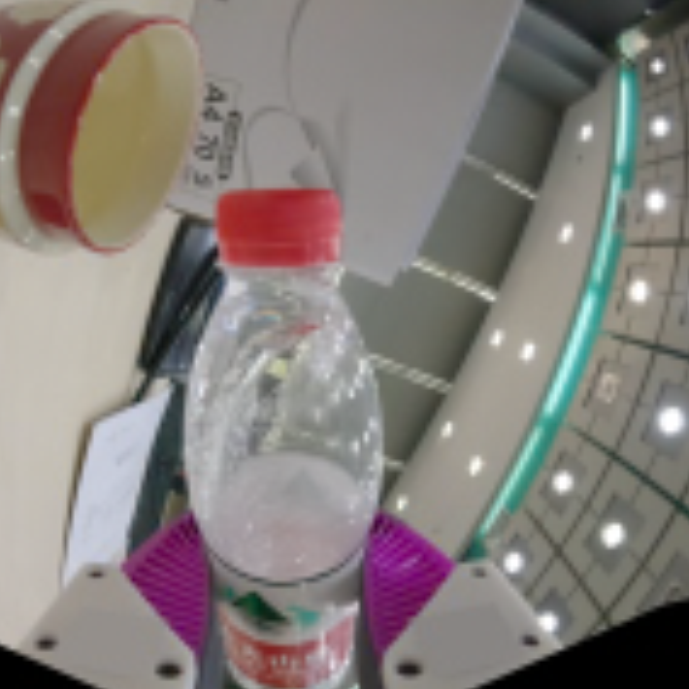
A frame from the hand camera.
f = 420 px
Estimate the real-world distance between the point at x=395, y=511 and the point at x=633, y=317. (in m) -> 4.29 m
I need to know: is the point at x=60, y=147 nearer the camera than the point at x=293, y=46 is? Reply YES or NO. -> YES
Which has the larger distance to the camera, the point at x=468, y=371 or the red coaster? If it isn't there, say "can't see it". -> can't see it
How far into the scene is the red-patterned cup, counting from the camera? (in m)
If it isn't there, say "can't see it". -> 0.07 m
